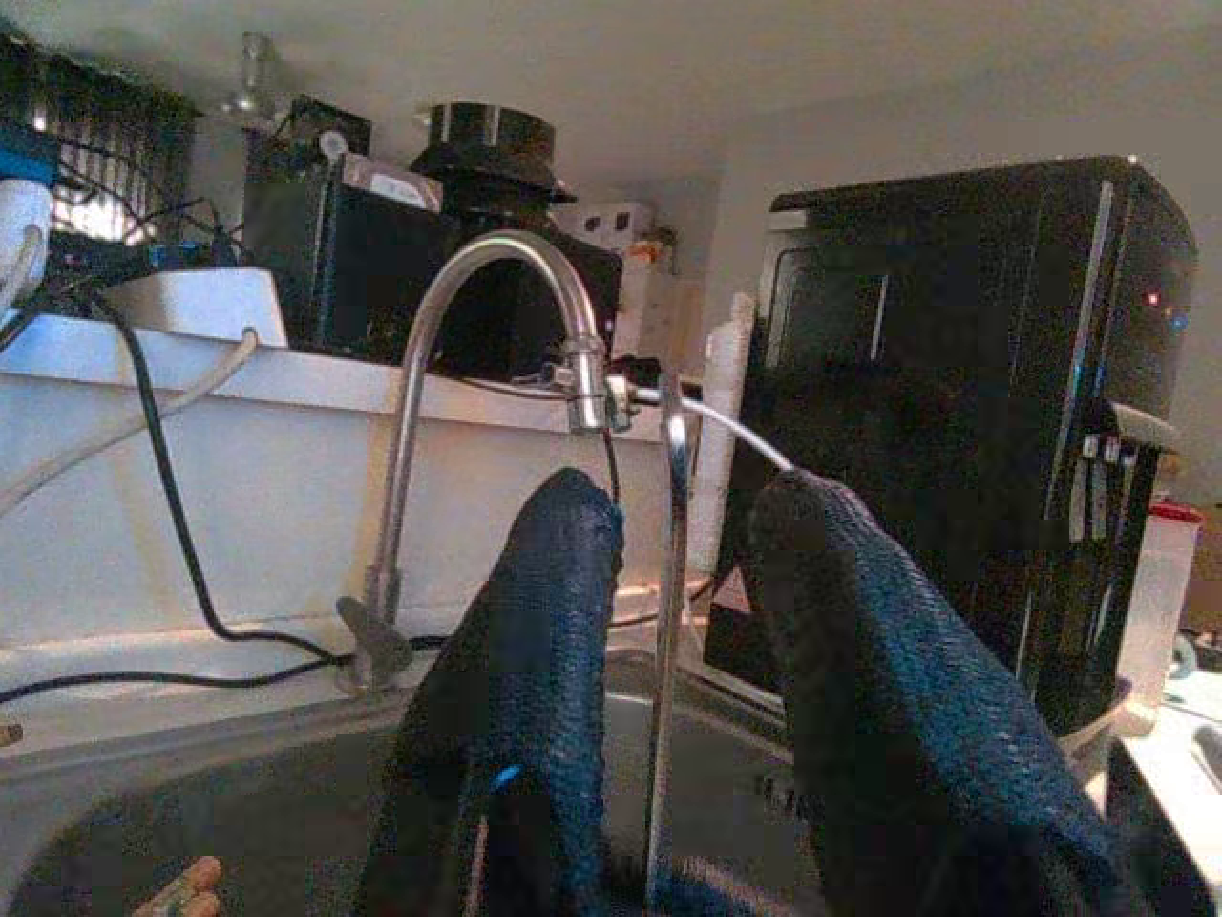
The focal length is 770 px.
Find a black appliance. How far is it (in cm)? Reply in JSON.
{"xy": [965, 344], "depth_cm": 56.9}
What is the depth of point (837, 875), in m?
0.066
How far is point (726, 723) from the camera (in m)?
0.623
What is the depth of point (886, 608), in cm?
6.9
